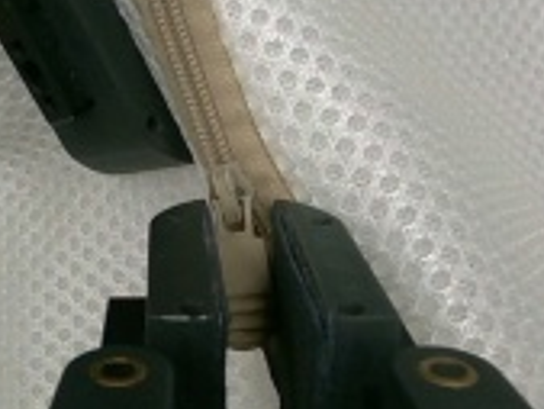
From where the camera is, is the spot at (474, 181) the more distant one compared to the spot at (329, 227)?
Yep
Is the spot at (381, 378) nearer to the camera than the spot at (291, 40), or the other way round? Reply in plain English.
Comparing the spot at (291, 40) and the spot at (381, 378), the smaller distance from the camera belongs to the spot at (381, 378).
What's the z-distance of the spot at (262, 297) from the camera? Reply in plain English.
The spot at (262, 297) sits 89 millimeters from the camera.
The spot at (291, 40) and the spot at (262, 297): distance? Reply in plain English.
The actual distance between the spot at (291, 40) and the spot at (262, 297) is close to 35 millimeters.
So how far away from us is the spot at (307, 214) in this picture? Reply in plain English.
The spot at (307, 214) has a depth from the camera of 92 millimeters.
